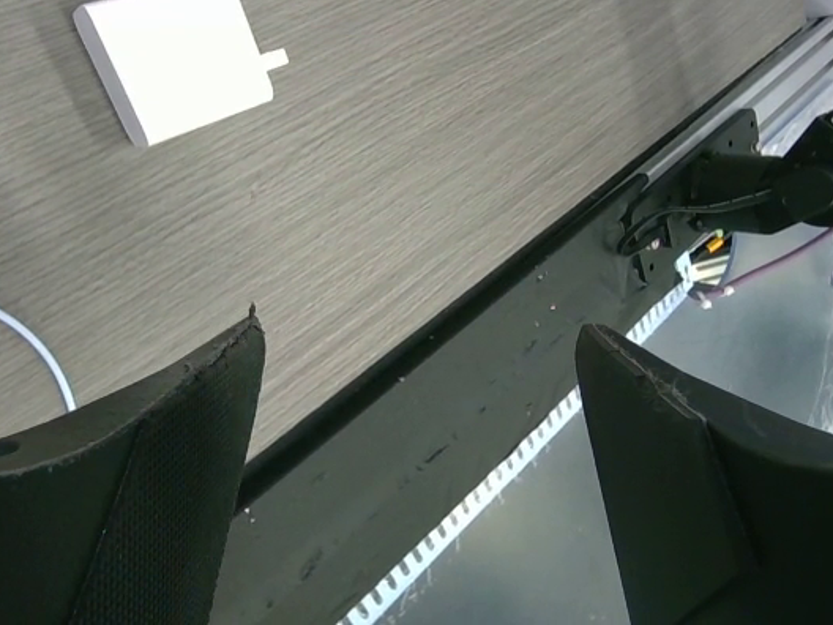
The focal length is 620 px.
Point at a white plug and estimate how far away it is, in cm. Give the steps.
Position in the image: (172, 48)
Opposite edges: (103, 80), (248, 26)
Size in the image = √((248 - 103)² + (80 - 26)²) = 155 px
Real size ≈ 5.9 cm
Distance = focal length · real size / size in the image = 620 · 5.9 / 155 = 23.6 cm
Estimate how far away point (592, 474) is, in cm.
49.7
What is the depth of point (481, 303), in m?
0.399
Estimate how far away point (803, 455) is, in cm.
6.6
